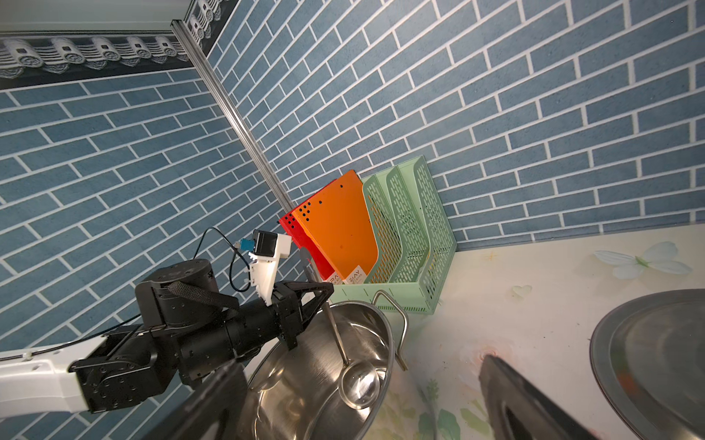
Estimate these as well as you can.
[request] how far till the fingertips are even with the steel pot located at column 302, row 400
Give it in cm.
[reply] Approx. 20.3cm.
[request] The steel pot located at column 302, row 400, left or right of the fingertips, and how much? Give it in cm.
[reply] Close to 9.8cm to the left.
